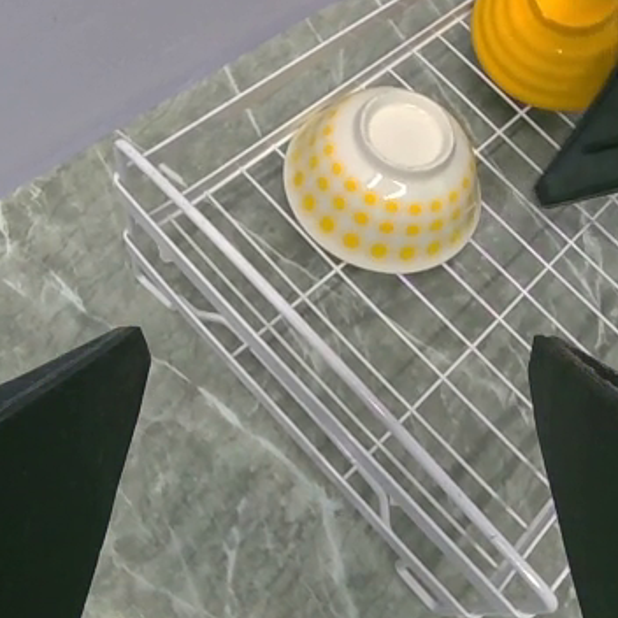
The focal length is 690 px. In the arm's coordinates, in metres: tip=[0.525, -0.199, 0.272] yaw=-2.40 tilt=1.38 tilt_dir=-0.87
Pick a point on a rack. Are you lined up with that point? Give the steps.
Rack: pixel (390, 374)
Where the gripper would land if it went straight down: (255, 518)
Gap right in the picture ≈ 0.074 m
Gap up in the picture ≈ 0.087 m
Picture right, in the arm's axes = (cos(yaw), sin(yaw)) = (cos(-2.40), sin(-2.40)) = (-0.737, -0.675)
Picture up, in the arm's axes = (-sin(yaw), cos(yaw)) = (0.675, -0.737)
Move = gap right * picture right + gap up * picture up = 0.074 * (-0.737, -0.675) + 0.087 * (0.675, -0.737) = (0.004, -0.114) m
Goal = tip + move = (0.525, -0.199) + (0.004, -0.114) = (0.529, -0.313) m
Length of the move = sqrt(0.004^2 + (-0.114)^2) = 0.114 m
Lined up (within 0.02 m)? 0.114 >= 0.02, so no
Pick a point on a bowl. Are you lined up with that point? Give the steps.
Bowl: pixel (378, 165)
Where the gripper would land if it went straight down: (255, 518)
Gap right in the picture ≈ 0.044 m
Gap up in the picture ≈ 0.166 m
Picture right, in the arm's axes = (cos(yaw), sin(yaw)) = (cos(-2.40), sin(-2.40)) = (-0.737, -0.675)
Picture up, in the arm's axes = (-sin(yaw), cos(yaw)) = (0.675, -0.737)
Move = gap right * picture right + gap up * picture up = 0.044 * (-0.737, -0.675) + 0.166 * (0.675, -0.737) = (0.080, -0.152) m
Goal = tip + move = (0.525, -0.199) + (0.080, -0.152) = (0.605, -0.351) m
Length of the move = sqrt(0.080^2 + (-0.152)^2) = 0.172 m
Lined up (within 0.02 m)? 0.172 >= 0.02, so no
